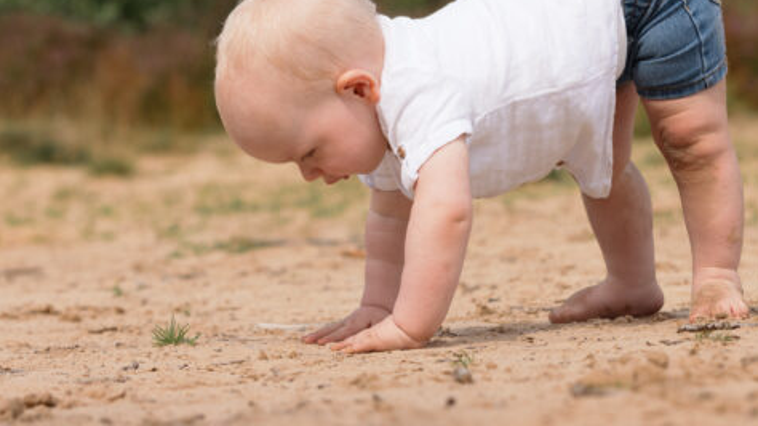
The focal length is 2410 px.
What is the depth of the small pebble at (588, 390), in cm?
389.1
